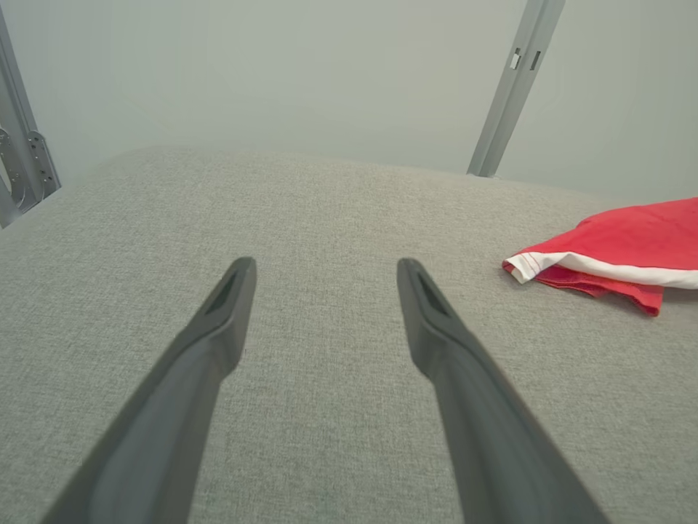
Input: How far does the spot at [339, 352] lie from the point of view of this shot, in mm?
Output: 206 mm
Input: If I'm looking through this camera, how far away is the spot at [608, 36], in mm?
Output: 588 mm
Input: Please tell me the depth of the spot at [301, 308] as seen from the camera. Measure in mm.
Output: 226 mm
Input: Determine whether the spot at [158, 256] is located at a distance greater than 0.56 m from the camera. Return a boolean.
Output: False
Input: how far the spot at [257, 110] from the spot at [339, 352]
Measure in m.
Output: 0.599 m
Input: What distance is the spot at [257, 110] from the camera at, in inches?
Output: 26.2 in
